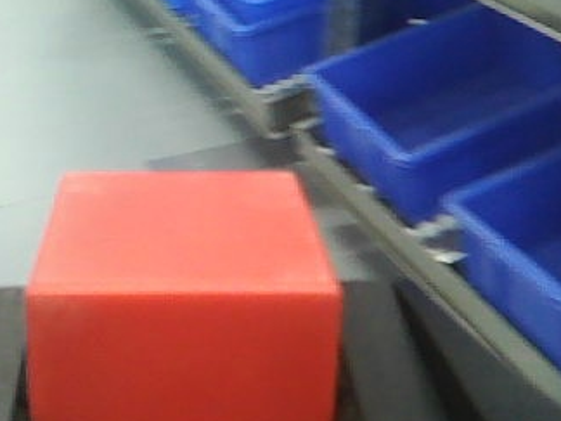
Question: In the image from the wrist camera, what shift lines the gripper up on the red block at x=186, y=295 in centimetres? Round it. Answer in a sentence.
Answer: You point straight at the red block at x=186, y=295 after moving 0 cm to the right and 2 cm up.

